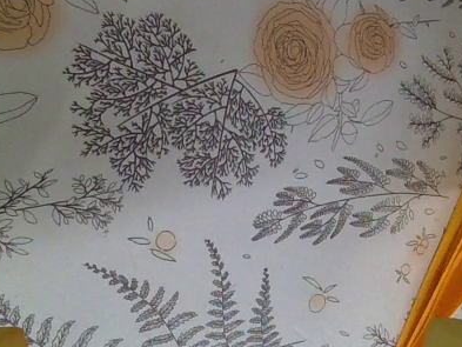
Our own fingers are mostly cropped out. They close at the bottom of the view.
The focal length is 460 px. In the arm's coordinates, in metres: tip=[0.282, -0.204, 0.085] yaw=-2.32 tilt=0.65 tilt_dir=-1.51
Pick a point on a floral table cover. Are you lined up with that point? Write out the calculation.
Floral table cover: at (161, 133)
Spot straight below the gripper: (129, 281)
Offset right in the picture ≈ 0.012 m
Offset up in the picture ≈ 0.051 m
Picture right, in the arm's axes = (cos(yaw), sin(yaw)) = (cos(-2.32), sin(-2.32)) = (-0.681, -0.732)
Picture up, in the arm's axes = (-sin(yaw), cos(yaw)) = (0.732, -0.681)
Move = offset right · picture right + offset up · picture up = 0.012 · (-0.681, -0.732) + 0.051 · (0.732, -0.681) = (0.029, -0.044) m
Goal = tip + move = (0.282, -0.204) + (0.029, -0.044) = (0.311, -0.248) m
Length of the move = √(0.029² + (-0.044)²) = 0.053 m
Lined up (within 0.02 m)? 0.053 ≥ 0.02, so no
